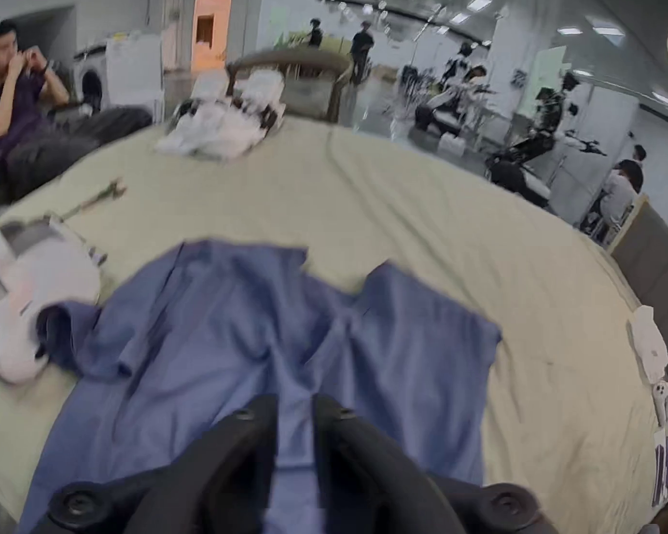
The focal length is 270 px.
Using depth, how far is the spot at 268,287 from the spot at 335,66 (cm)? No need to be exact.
152

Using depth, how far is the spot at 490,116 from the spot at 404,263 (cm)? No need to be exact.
420

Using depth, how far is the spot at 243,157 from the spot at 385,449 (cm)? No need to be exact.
62

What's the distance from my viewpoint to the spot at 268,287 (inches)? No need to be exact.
11

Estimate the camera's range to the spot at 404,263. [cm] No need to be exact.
41

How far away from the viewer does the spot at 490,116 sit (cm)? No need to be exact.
323

